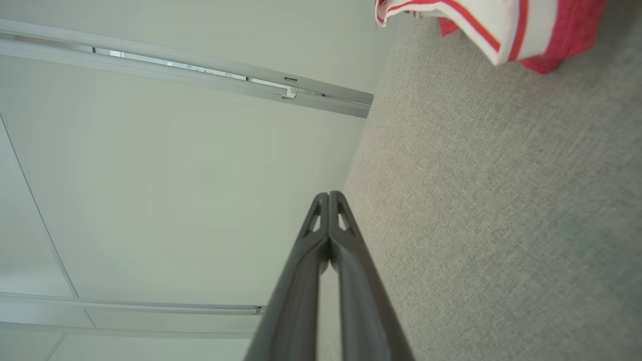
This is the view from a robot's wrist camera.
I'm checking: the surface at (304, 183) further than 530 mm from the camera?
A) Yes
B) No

A)

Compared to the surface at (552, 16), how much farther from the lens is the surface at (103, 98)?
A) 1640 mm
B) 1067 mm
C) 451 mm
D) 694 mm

C)

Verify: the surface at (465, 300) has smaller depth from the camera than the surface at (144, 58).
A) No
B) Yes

B)

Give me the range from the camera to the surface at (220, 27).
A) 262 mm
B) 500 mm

B)

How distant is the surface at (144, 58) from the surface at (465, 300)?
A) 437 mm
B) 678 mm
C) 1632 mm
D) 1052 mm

B)

